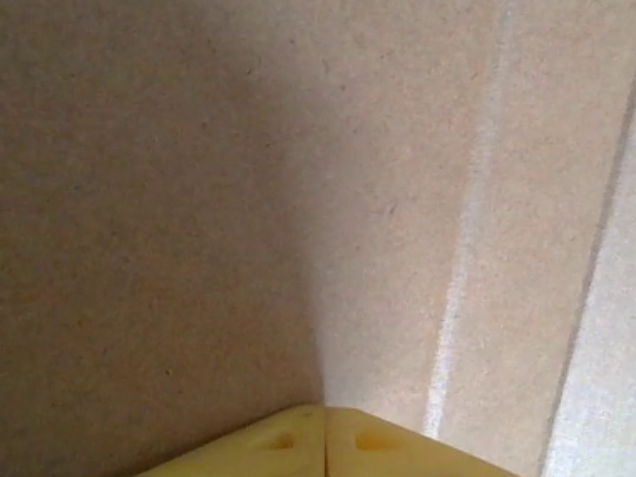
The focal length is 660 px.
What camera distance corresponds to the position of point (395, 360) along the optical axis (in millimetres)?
106

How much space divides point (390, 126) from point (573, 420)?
0.085 meters

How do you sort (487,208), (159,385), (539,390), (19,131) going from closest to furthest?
(19,131), (159,385), (487,208), (539,390)

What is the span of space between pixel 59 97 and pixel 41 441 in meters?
0.037

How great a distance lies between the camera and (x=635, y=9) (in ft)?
0.362

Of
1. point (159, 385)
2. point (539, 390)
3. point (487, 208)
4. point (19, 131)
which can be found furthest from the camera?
point (539, 390)

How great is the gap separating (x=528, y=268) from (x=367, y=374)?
0.036 meters

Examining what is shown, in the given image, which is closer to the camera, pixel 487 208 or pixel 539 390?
pixel 487 208

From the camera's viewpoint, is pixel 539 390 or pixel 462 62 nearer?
pixel 462 62

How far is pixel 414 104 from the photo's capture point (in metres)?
0.089

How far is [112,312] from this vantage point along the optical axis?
0.071m

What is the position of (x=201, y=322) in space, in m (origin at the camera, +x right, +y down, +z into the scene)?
(-0.014, 0.010, 0.079)

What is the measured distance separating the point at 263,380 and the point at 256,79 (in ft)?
0.132

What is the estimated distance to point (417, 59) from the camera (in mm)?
87

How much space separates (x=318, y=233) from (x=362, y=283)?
1.3cm

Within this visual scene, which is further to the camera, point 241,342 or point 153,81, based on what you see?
point 241,342

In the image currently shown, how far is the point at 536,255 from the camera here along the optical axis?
117mm

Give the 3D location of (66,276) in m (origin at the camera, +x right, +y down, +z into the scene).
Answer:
(-0.025, 0.004, 0.067)

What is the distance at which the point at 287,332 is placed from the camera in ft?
0.292

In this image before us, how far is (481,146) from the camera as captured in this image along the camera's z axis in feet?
0.330

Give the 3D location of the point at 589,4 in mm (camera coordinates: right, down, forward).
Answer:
(44, -38, 104)

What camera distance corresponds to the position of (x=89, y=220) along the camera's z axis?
66mm
